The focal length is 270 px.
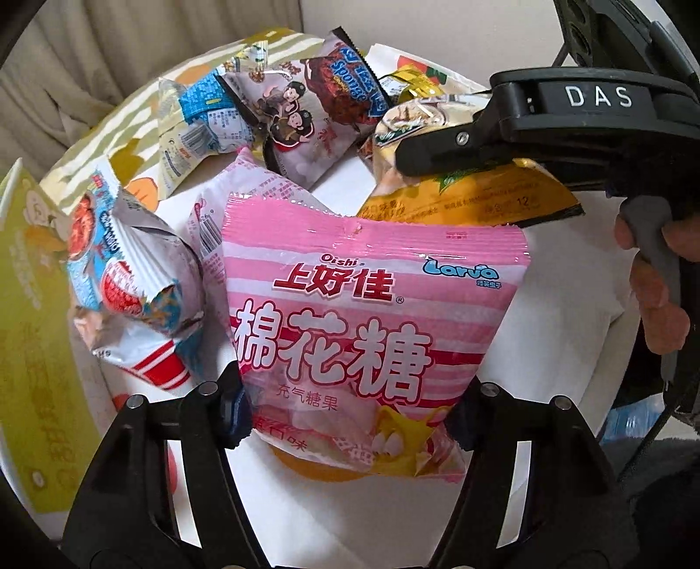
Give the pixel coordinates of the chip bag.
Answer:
[464,197]

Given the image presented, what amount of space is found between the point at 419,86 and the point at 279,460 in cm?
27.3

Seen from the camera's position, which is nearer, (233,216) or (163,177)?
(233,216)

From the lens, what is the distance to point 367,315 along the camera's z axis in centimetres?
7.1

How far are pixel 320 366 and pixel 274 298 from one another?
23 mm

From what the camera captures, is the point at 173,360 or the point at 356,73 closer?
the point at 173,360

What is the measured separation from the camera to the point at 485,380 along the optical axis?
0.433ft

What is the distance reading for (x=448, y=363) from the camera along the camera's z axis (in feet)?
0.222

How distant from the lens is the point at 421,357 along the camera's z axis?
6.8 centimetres

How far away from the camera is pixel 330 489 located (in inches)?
4.33

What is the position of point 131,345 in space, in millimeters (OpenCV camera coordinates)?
(-91, 32, 82)

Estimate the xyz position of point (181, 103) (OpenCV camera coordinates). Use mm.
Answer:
(-111, -110, 128)

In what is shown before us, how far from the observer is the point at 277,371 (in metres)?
0.074

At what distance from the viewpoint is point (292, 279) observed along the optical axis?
0.245ft

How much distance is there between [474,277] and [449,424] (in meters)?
0.048

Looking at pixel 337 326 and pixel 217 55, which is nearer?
pixel 337 326

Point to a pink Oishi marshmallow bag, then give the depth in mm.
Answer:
[350,315], 71 mm

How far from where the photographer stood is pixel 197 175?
0.192m
